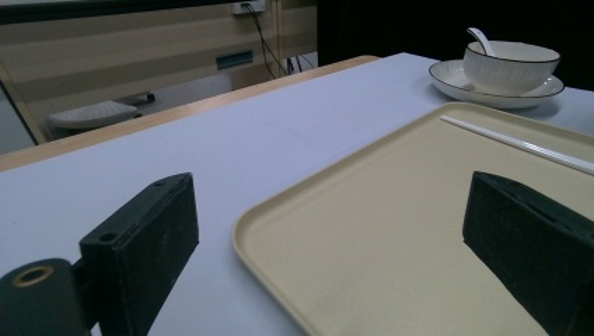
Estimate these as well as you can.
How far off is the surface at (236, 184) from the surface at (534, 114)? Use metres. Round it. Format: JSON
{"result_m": 0.41}

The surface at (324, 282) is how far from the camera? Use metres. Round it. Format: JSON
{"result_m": 0.20}

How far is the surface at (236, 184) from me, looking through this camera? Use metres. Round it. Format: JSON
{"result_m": 0.29}

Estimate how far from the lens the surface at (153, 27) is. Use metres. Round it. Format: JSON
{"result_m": 1.20}

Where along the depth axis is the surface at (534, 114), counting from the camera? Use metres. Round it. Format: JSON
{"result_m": 0.41}

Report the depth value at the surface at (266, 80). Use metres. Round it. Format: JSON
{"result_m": 1.72}

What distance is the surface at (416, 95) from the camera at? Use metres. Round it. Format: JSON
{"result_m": 0.47}

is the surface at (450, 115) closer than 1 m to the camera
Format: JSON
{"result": true}

